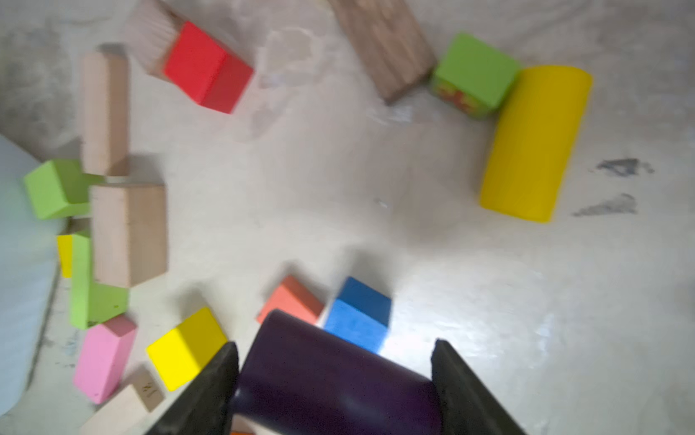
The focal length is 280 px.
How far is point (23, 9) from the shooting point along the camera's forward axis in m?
0.198

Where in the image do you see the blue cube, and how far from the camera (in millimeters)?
(357, 319), 143 millimeters

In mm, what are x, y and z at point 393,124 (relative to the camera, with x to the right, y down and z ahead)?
(25, -49, 156)

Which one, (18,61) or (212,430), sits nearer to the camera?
(212,430)

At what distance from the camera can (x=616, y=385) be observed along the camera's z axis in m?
0.153

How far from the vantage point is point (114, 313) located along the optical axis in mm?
204

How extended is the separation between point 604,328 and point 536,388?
0.147ft

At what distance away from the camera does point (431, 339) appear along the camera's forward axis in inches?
6.67

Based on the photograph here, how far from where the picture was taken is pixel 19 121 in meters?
0.213

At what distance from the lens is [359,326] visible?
0.471 feet

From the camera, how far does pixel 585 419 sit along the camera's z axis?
15.8 centimetres

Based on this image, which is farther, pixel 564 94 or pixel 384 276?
pixel 384 276

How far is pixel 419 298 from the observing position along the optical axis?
0.548 feet

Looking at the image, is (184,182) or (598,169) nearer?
(598,169)

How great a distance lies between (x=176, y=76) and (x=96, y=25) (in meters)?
0.110

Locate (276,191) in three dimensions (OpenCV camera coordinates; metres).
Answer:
(-0.045, -0.016, 0.177)

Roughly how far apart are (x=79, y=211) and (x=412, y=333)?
0.245 metres

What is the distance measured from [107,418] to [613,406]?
32.7cm
